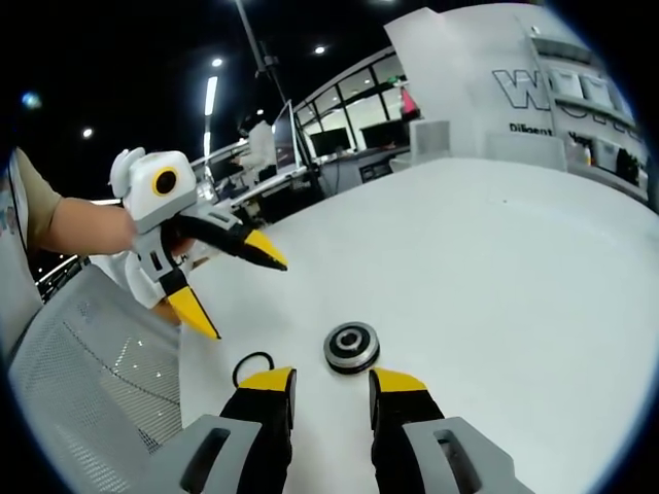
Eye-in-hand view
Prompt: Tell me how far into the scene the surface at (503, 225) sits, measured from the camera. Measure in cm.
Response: ~25.5cm

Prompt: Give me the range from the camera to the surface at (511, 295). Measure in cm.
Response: ~15.3cm

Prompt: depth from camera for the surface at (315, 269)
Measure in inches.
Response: ~12.0in

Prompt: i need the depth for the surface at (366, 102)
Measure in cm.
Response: ~283.2cm

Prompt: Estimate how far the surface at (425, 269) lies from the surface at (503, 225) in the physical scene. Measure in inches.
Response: ~6.7in

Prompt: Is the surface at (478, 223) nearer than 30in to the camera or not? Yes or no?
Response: yes

